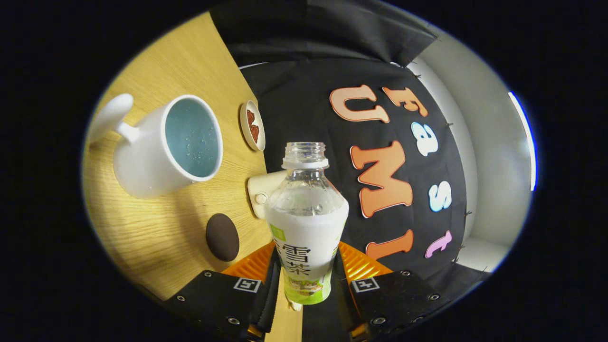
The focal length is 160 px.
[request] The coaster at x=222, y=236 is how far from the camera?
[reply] 16.9 cm
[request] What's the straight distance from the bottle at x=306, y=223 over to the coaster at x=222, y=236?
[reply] 15.5 cm
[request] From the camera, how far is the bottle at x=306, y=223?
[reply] 8.1 cm
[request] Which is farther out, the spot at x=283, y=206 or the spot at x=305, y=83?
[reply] The spot at x=305, y=83
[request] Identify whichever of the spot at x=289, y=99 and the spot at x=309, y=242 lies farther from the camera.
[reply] The spot at x=289, y=99
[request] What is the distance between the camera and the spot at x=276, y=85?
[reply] 66.7 cm
